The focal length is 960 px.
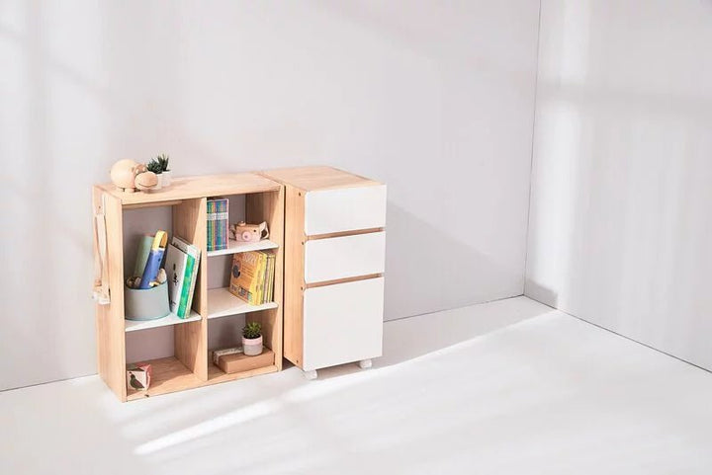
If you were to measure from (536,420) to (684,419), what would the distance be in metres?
0.53

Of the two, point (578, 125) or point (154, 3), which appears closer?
point (154, 3)

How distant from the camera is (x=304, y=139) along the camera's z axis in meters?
3.90

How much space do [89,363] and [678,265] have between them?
7.74 feet

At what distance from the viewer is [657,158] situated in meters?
3.95

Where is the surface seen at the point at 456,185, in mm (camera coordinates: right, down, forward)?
(455, -238, 4367)

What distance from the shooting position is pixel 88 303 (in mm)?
3574

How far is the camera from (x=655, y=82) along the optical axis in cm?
392

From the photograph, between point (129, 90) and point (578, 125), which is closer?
point (129, 90)

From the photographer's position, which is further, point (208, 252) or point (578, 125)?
point (578, 125)

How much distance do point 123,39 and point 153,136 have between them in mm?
370

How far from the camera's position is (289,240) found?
3627 mm

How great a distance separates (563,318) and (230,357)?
1597mm

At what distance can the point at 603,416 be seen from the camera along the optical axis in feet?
11.2

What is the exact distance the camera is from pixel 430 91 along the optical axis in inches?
164

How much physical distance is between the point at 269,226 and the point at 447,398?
934 millimetres

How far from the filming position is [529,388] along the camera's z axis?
3.63 m

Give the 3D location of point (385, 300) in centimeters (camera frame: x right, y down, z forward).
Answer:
(13, 28, 427)

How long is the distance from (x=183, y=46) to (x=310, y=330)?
1.15m

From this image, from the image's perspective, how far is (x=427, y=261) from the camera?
437cm

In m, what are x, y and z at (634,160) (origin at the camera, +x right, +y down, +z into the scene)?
(1.17, -0.32, 4.05)
